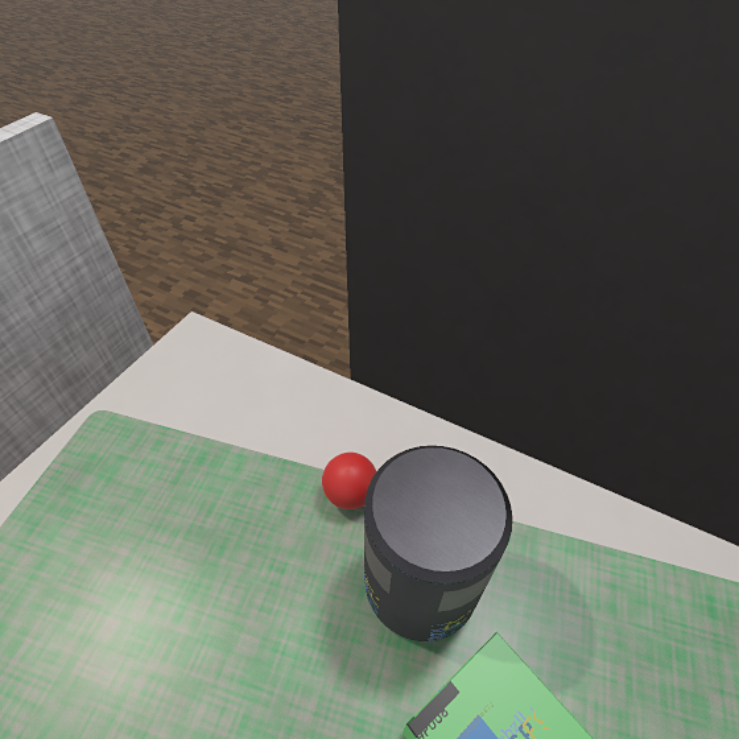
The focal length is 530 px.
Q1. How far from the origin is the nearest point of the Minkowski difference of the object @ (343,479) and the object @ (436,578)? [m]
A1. 0.022

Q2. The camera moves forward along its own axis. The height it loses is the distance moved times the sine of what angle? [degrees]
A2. 49

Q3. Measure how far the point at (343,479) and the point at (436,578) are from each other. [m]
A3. 0.123

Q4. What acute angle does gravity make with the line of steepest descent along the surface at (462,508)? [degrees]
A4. 90

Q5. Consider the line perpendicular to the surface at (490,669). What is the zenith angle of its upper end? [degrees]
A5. 0

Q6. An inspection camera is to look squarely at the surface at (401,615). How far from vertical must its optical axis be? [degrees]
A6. 90

